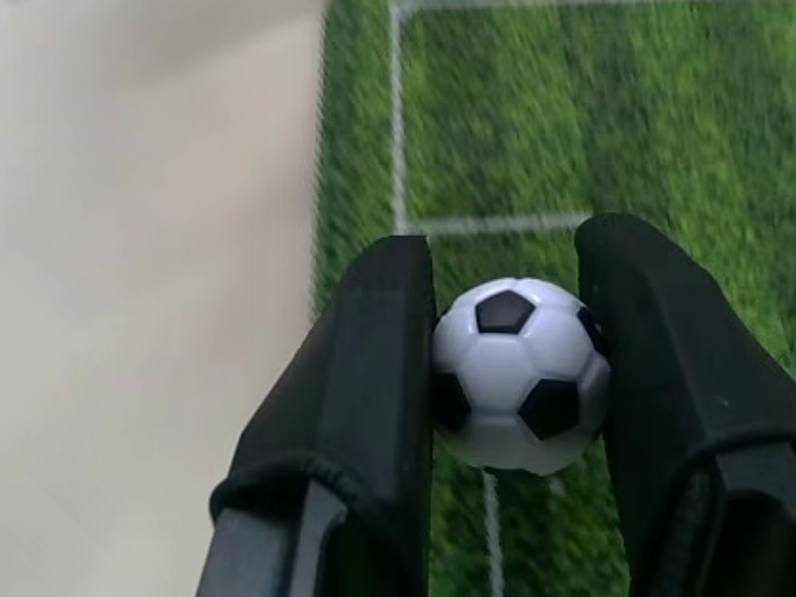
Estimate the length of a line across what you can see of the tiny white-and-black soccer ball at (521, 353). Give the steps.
True size ≈ 2.1 cm
Endpoints: (521, 278), (521, 469)
Size in the image = 469 - 278 = 191 px
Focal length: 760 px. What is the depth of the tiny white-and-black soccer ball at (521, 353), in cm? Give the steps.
Depth = focal length × true size / size in the image = 760 × 2.1 / 191 = 8.4 cm
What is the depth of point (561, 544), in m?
0.100
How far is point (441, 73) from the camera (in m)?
0.146
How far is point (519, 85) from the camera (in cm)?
14.5
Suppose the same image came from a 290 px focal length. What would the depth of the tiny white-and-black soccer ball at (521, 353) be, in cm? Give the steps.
Depth = focal length × true size / size in the image = 290 × 2.1 / 191 = 3.2 cm
